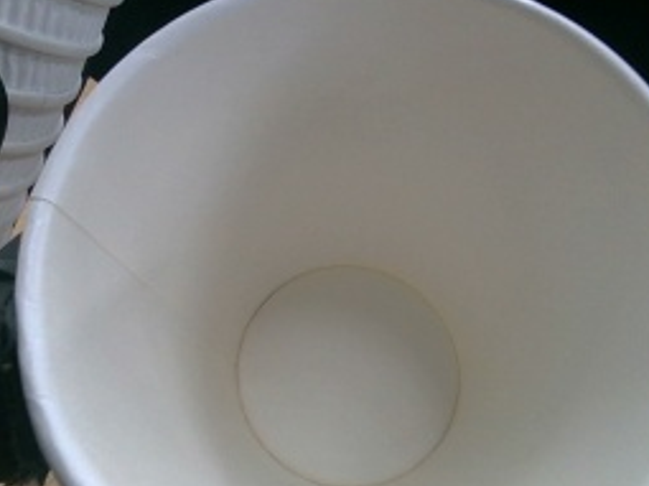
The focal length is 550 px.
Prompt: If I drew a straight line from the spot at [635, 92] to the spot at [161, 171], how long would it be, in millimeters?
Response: 69 mm

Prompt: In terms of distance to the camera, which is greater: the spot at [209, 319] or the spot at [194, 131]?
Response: the spot at [209, 319]

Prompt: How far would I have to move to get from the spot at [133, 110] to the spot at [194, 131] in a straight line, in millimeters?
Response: 12 mm

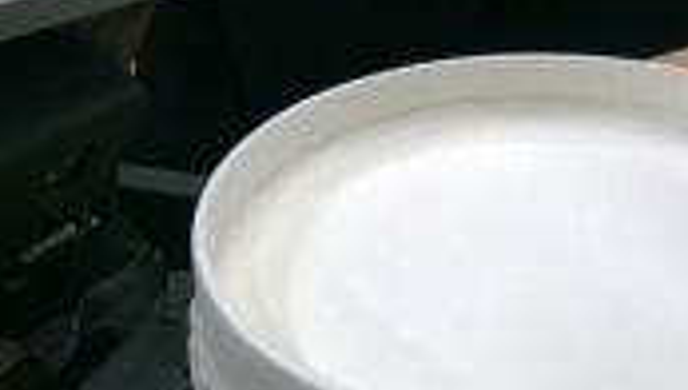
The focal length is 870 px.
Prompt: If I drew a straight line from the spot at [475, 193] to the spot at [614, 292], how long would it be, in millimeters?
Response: 18 mm

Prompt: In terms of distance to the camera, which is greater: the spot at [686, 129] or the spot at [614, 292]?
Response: the spot at [686, 129]

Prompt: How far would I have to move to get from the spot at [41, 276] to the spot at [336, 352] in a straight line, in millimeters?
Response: 67 mm

